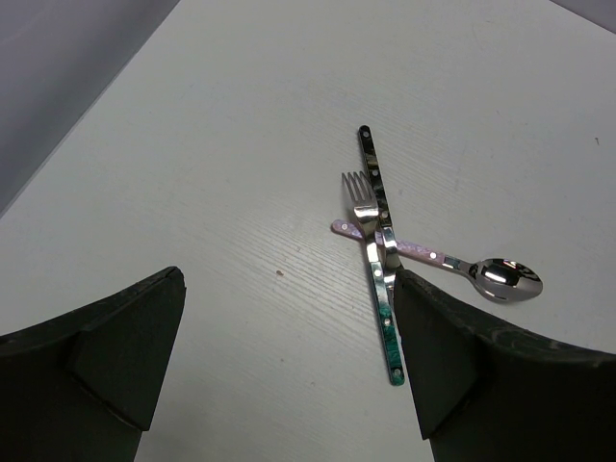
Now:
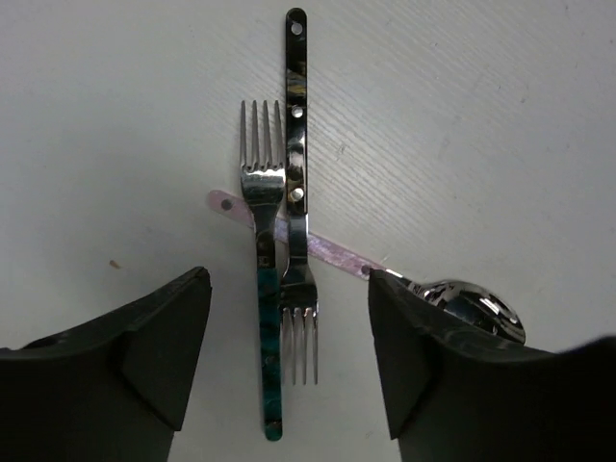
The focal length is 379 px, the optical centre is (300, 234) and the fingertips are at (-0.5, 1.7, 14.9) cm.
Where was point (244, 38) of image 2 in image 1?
[337, 144]
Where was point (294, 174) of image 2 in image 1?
[381, 205]
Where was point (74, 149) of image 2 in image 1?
[252, 208]
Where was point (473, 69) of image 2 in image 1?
[459, 144]
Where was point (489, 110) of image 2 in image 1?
[475, 163]
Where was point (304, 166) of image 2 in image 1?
[386, 200]
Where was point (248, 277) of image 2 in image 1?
[365, 269]
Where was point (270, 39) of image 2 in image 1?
[352, 142]
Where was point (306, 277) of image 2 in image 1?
[399, 263]
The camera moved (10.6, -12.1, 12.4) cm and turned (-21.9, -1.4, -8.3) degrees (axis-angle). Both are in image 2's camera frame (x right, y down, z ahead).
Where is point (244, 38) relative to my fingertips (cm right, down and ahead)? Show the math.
Match in image 1: (337, 144)
Lens distortion: small
With the camera's turn undone = (337, 144) rotated by (21.9, 1.4, 8.3) degrees = (381, -25)
Parallax in x = 381 - 244 = 137 px
Pixels from centre = 381 - 300 = 81 px
Depth = (focal length * move right - pixels from centre * move ahead) / parallax = (379 * 10.6 - 81 * 12.4) / 137 = (4017.4 - 1004.4) / 137 = 3013 / 137 = 22.0 cm
Right of the camera = (x - centre x) * depth / focal length = (244 - 300) * 22.0 / 379 = -3.3 cm
Down from the camera = (y - centre y) * depth / focal length = (38 - 234) * 22.0 / 379 = -11.4 cm
Offset = (right, down, depth) - fingertips = (-3.3, -11.4, 22.0) - (-0.5, 1.7, 14.9) = (-2.8, -13.1, 7.1) cm
Is that point where the fingertips would close? no
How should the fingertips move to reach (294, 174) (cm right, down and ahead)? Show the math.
Match in image 1: (381, 205)
Lens distortion: small
With the camera's turn undone = (381, 205) rotated by (21.9, 1.4, 8.3) degrees = (415, 62)
Parallax in x = 415 - 294 = 121 px
Pixels from centre = 415 - 300 = 115 px
Depth = (focal length * move right - pixels from centre * move ahead) / parallax = (379 * 10.6 - 115 * 12.4) / 121 = (4017.4 - 1426) / 121 = 2591.4 / 121 = 21.4 cm
Right of the camera = (x - centre x) * depth / focal length = (294 - 300) * 21.4 / 379 = -0.3 cm
Down from the camera = (y - centre y) * depth / focal length = (174 - 234) * 21.4 / 379 = -3.4 cm
Offset = (right, down, depth) - fingertips = (-0.3, -3.4, 21.4) - (-0.5, 1.7, 14.9) = (0.2, -5.1, 6.5) cm
Is that point where the fingertips would close? no
